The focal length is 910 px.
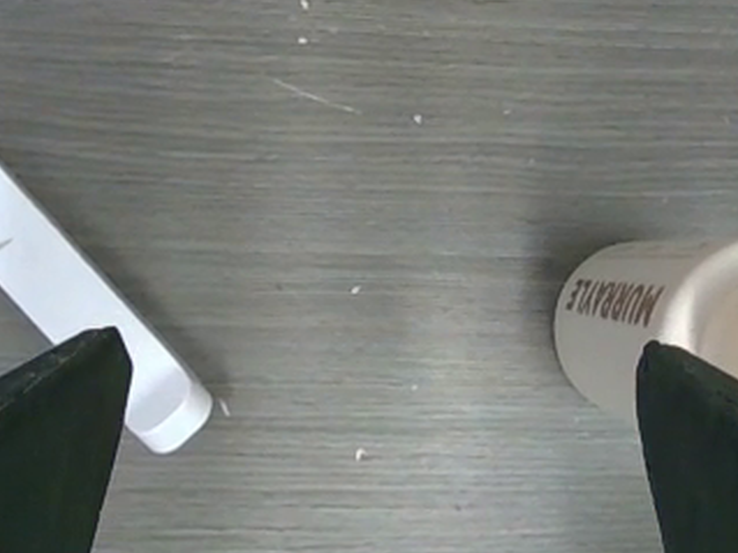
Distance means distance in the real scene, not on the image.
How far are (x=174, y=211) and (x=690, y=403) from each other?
0.879 feet

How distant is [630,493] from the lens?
369 millimetres

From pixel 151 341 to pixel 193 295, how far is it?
2.9cm

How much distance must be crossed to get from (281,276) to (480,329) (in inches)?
3.24

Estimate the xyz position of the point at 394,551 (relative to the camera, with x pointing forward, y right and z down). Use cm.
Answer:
(36.5, 1.0, 11.0)

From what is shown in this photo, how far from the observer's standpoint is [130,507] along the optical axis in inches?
14.17

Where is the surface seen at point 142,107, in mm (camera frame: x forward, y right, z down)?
(358, -89, -67)

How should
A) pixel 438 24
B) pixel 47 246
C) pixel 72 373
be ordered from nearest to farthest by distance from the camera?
pixel 72 373
pixel 47 246
pixel 438 24

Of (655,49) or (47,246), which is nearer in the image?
(47,246)

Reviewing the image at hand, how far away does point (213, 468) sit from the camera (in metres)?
0.361

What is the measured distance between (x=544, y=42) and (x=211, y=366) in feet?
0.612

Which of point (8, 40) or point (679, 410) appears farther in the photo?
point (8, 40)

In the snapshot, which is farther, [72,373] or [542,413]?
[542,413]

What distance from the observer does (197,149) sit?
0.359 m

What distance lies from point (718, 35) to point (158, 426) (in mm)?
271

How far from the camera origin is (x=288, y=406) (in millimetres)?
362

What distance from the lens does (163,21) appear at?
1.172ft

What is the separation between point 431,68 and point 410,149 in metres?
0.034

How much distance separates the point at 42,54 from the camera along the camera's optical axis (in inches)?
13.99

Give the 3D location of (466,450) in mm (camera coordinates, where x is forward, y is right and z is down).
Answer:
(366, 39, 70)

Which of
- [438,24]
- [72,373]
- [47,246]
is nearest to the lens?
[72,373]

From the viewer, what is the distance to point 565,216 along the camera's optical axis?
1.200ft

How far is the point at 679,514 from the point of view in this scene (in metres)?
0.128
